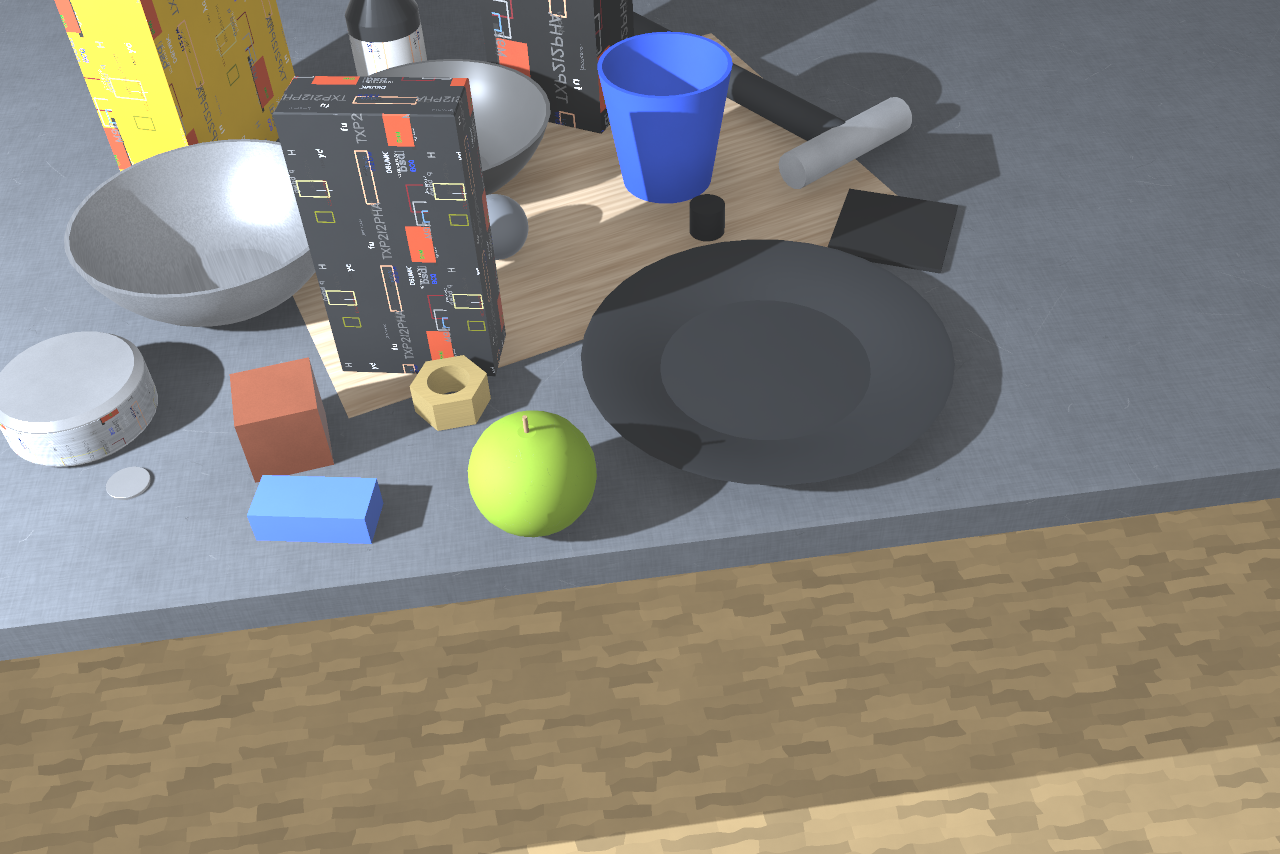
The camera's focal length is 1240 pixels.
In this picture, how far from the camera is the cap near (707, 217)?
Around 81.6 centimeters.
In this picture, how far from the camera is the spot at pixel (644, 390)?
Around 71.4 centimeters.
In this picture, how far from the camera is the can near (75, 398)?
Around 68.8 centimeters.
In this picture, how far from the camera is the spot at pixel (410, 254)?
Around 68.0 centimeters.
